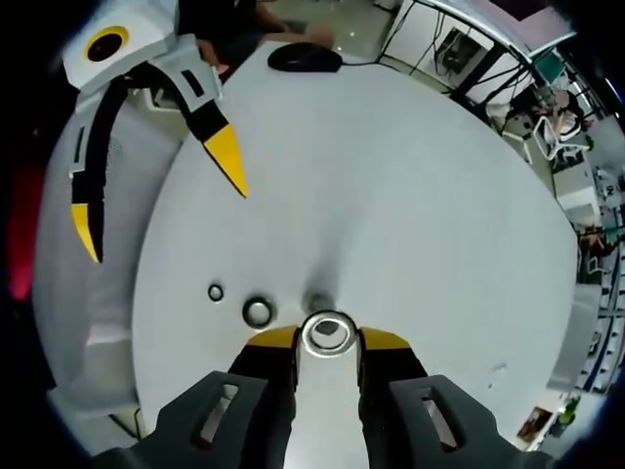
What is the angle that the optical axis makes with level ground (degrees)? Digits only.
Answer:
82
